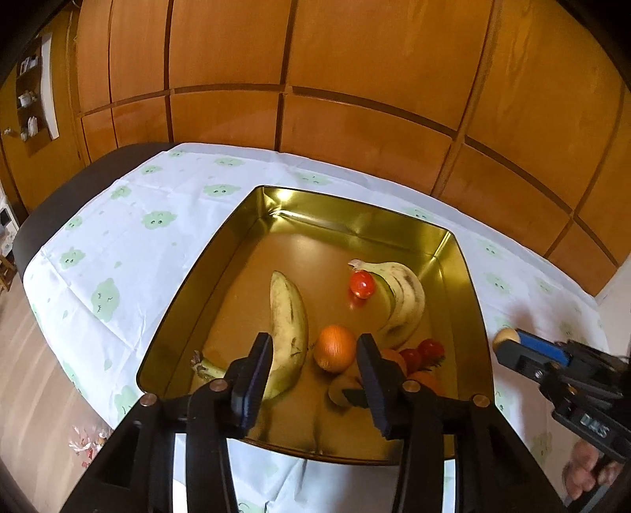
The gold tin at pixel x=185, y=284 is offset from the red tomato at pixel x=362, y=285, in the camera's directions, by 6.2 in left, 0.1 in up and 2.3 in back.
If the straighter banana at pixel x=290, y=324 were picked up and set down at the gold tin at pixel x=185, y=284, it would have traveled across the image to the left.
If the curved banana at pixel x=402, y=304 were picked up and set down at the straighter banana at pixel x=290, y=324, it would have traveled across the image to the left.
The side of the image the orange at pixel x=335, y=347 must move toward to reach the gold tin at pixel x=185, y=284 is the left.
